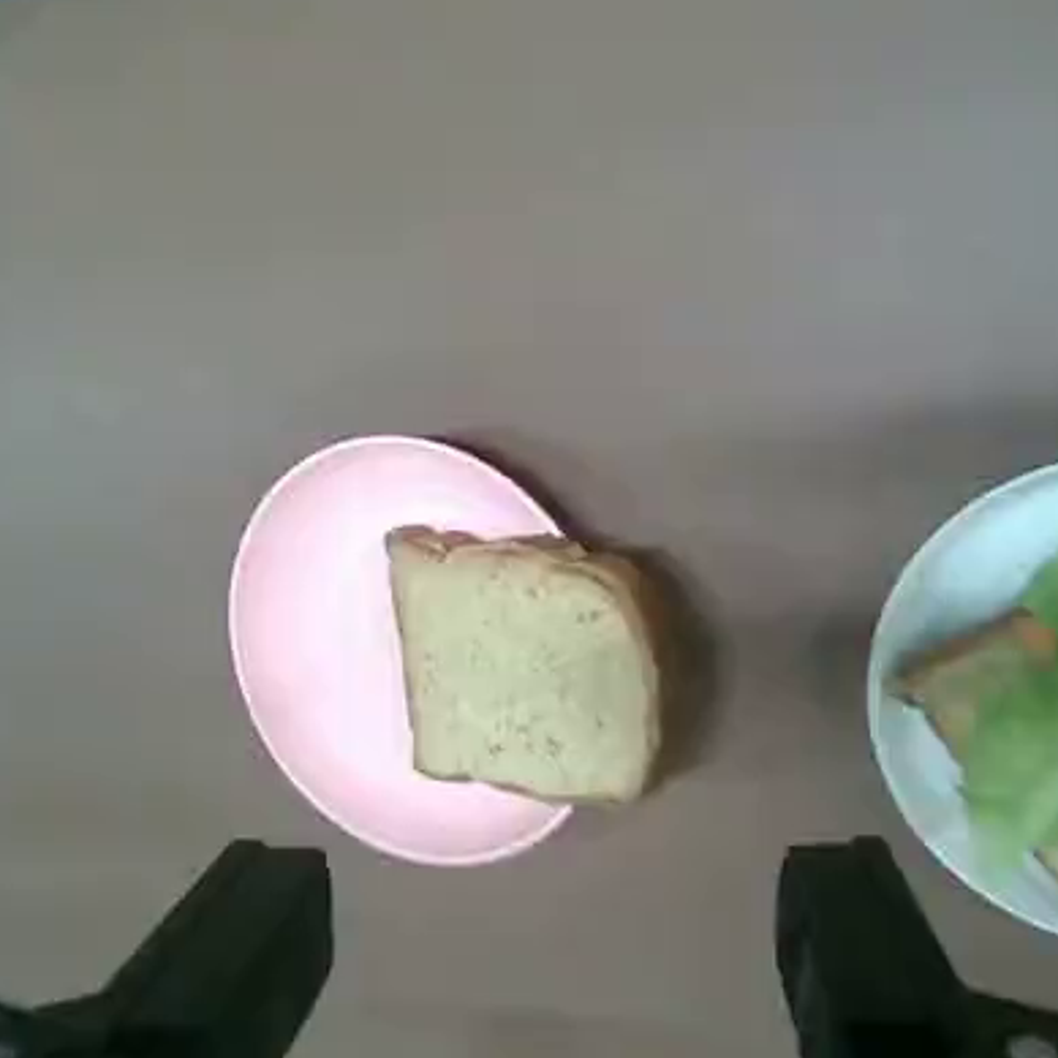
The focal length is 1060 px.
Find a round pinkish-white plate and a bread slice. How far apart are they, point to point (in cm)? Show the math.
Round pinkish-white plate: pixel (308, 602), depth ≈ 50.7 cm
Bread slice: pixel (526, 640), depth ≈ 42.7 cm
Offset in the image plane ≈ 11.3 cm
Depth offset = 50.7 - 42.7 = 8.0 cm
Straight-line distance = √(offset in the image plane² + depth offset²) = √(11.3² + 8.0²) = 13.8 cm
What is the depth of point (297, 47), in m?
0.464
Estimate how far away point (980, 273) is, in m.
0.379
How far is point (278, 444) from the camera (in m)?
0.509
